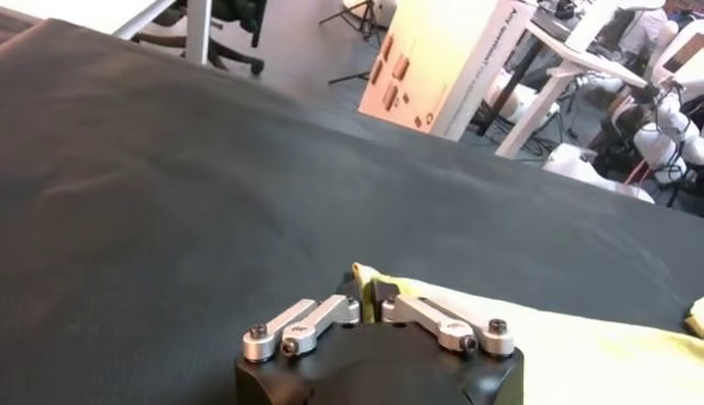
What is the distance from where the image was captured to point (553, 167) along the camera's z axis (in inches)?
79.17

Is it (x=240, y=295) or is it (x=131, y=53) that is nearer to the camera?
(x=240, y=295)

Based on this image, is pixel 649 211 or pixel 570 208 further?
pixel 649 211

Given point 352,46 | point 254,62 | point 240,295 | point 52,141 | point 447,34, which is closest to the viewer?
point 240,295

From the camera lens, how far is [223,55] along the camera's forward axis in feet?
5.822

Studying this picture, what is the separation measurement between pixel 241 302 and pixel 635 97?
175.9cm

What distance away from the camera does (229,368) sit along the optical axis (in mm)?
172

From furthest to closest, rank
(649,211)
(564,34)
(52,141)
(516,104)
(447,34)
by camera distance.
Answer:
(516,104) → (564,34) → (447,34) → (649,211) → (52,141)

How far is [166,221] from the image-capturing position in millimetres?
214

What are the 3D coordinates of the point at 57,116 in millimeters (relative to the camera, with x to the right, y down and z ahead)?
(-199, -59, 242)

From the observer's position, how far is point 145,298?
0.180m

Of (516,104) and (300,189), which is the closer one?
(300,189)

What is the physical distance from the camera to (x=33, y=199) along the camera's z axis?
0.642ft

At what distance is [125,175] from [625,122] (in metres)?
2.267

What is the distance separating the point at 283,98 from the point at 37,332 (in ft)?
0.858

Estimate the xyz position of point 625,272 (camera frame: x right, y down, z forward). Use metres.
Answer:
(0.264, 0.067, 0.347)

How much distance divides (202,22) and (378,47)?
8.011 ft

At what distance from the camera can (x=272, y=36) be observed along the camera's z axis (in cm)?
246.4

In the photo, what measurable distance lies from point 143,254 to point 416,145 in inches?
10.66

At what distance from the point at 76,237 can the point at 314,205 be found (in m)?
0.141

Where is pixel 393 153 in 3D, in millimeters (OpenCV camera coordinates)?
(39, -48, 351)

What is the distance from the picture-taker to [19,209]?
0.622 feet

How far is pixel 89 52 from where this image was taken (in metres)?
0.301
